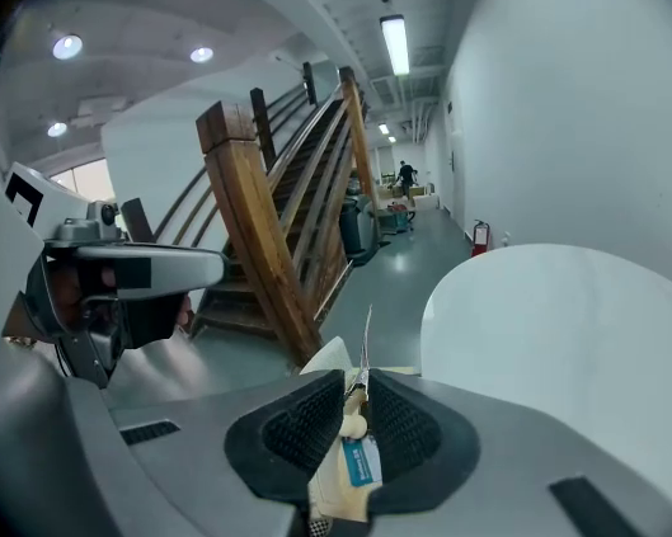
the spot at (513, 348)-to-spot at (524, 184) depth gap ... 0.6 metres
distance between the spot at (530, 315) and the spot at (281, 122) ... 4.1 metres
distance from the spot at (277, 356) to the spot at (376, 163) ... 4.5 metres
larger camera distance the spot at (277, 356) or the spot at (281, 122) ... the spot at (281, 122)
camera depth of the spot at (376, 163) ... 4.2 metres
